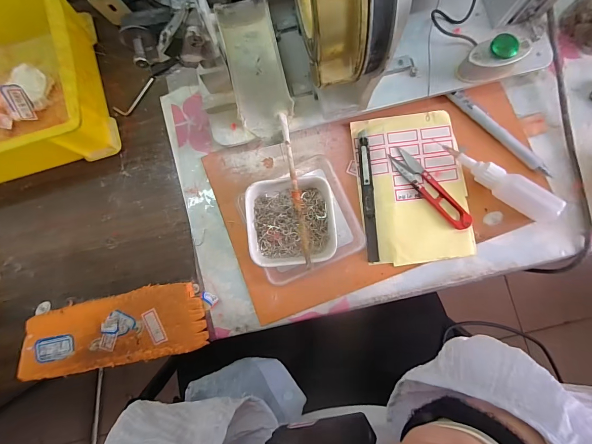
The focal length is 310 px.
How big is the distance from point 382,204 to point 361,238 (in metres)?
0.042

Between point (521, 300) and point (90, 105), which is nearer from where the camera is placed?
point (90, 105)

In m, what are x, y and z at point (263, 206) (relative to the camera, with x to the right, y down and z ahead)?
(-0.032, -0.015, 0.311)

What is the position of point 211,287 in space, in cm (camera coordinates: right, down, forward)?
(-8.8, 6.8, 32.6)

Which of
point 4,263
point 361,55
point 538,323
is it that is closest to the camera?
point 361,55

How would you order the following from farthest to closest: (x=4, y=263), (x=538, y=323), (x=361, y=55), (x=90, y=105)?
(x=538, y=323) > (x=4, y=263) > (x=90, y=105) > (x=361, y=55)

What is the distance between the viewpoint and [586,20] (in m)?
0.312

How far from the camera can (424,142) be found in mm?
323

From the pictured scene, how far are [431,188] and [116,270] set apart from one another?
340mm

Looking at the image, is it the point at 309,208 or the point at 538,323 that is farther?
the point at 538,323

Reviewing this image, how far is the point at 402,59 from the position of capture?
1.020 ft

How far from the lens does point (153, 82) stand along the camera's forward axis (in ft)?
1.171

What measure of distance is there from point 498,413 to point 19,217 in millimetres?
474

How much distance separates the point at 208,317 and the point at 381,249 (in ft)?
0.621

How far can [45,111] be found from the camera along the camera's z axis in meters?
0.351

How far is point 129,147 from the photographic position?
1.136ft

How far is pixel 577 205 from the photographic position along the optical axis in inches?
12.39

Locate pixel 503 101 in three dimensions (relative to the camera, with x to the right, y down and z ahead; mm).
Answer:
(219, -127, 331)

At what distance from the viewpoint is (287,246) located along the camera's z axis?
1.003ft

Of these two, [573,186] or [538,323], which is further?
[538,323]

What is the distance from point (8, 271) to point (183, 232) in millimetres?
197

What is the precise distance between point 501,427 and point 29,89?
497 millimetres

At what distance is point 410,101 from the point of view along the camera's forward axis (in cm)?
31.9
